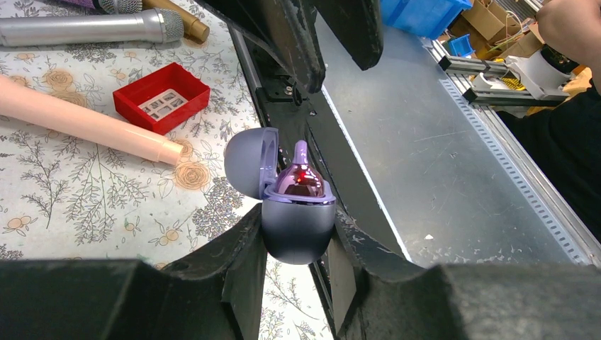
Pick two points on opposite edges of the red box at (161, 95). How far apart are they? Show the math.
True size ≈ 7.7 cm
Opposite edges: (150, 73), (176, 125)
Apparent size = sqrt((176 - 150)^2 + (125 - 73)^2) = 58 px
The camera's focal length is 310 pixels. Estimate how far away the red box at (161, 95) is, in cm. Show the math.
Depth = focal length * true size / apparent size = 310 * 7.7 / 58 = 41.2 cm
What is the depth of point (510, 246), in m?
0.489
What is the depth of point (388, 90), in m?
0.612
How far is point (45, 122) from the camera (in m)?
0.315
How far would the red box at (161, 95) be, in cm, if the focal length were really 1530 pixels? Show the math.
Depth = focal length * true size / apparent size = 1530 * 7.7 / 58 = 203.1 cm
